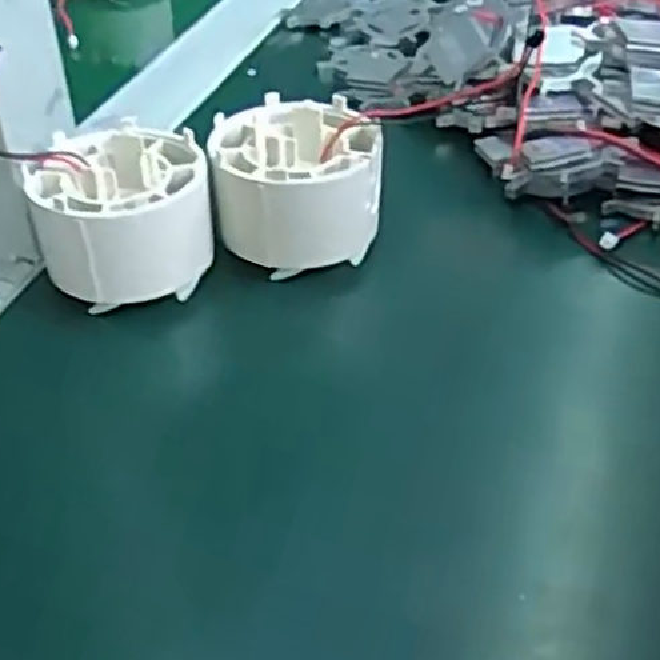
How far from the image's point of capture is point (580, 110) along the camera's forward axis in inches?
12.98

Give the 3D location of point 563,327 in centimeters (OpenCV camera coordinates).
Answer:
(7.1, -0.1, 28.8)

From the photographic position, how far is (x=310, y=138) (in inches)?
11.85

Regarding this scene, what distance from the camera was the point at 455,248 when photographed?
1.023ft

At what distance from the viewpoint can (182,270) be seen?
28.0 centimetres

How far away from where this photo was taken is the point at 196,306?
0.288 m

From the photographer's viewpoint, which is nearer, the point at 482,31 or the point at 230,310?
the point at 230,310

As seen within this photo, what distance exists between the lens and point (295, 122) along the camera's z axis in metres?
0.301

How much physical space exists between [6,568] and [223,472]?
63mm

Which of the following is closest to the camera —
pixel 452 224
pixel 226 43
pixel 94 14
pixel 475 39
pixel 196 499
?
pixel 196 499

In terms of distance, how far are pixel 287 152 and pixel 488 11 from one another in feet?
0.396

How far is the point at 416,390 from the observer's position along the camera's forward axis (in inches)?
11.30

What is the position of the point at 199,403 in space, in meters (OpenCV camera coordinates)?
(-0.038, 0.021, 0.277)

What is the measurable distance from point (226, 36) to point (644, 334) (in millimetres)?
285

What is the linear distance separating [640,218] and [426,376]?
9.2 centimetres

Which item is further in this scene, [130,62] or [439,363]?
[130,62]

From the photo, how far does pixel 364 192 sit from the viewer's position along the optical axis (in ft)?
0.940

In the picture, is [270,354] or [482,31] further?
[482,31]

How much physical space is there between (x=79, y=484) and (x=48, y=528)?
1.5cm

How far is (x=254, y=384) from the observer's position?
0.283m

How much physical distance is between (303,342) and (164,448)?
0.053 m

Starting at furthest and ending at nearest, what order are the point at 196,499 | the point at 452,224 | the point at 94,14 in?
the point at 94,14 → the point at 452,224 → the point at 196,499

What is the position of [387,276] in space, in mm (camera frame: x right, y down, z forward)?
(18, -17, 301)
